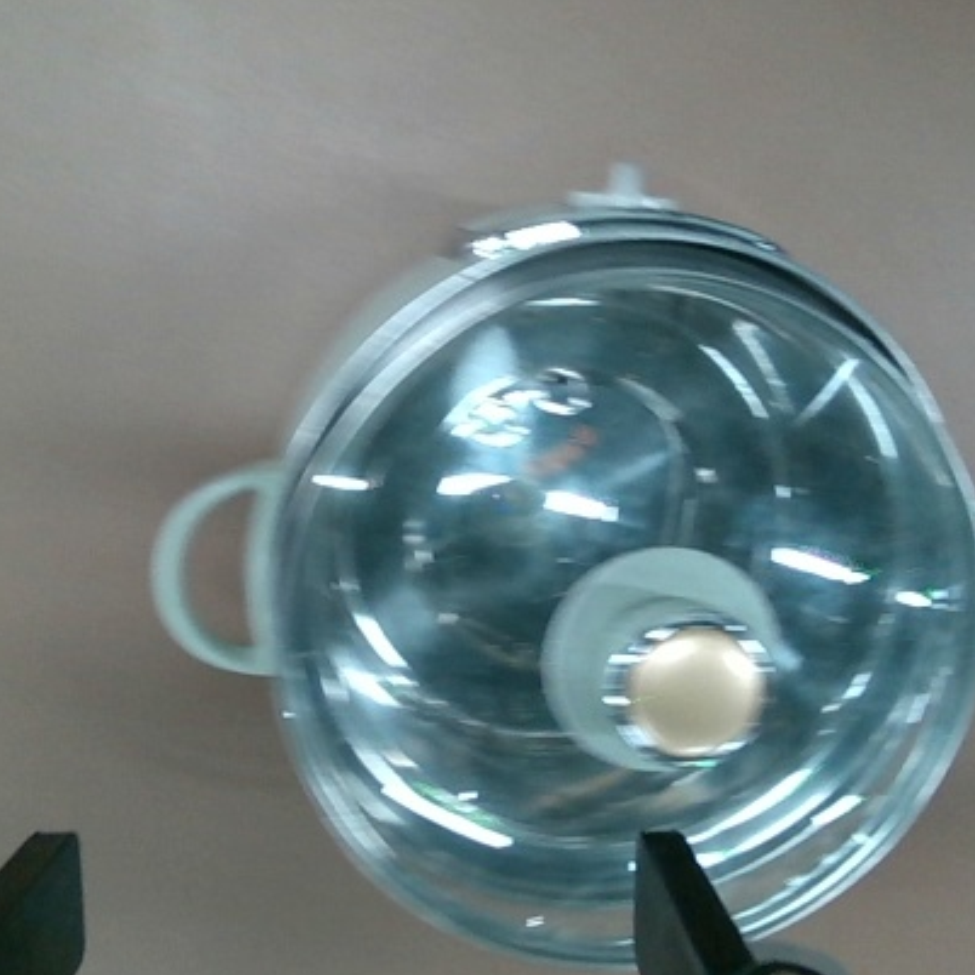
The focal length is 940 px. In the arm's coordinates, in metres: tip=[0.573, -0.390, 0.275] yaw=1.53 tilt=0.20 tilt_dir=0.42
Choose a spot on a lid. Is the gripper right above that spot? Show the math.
Lid: at (576, 600)
Going straight down, the gripper lands at: (348, 573)
Error right in the image ~ 0.067 m
Error up in the image ~ 0.000 m
Image right, in the arm's axes = (cos(yaw), sin(yaw)) = (cos(1.53), sin(1.53)) = (0.041, 0.999)
Image up, in the arm's axes = (-sin(yaw), cos(yaw)) = (-0.999, 0.041)
Move = error right * image right + error up * image up = 0.067 * (0.041, 0.999) + 0.000 * (-0.999, 0.041) = (0.003, 0.067) m
Target = tip + move = (0.573, -0.390) + (0.003, 0.067) = (0.576, -0.323) m
Distance to move = sqrt(0.003**2 + 0.067**2) = 0.067 m
Lined up (within 0.02 m)? 0.067 >= 0.02, so no
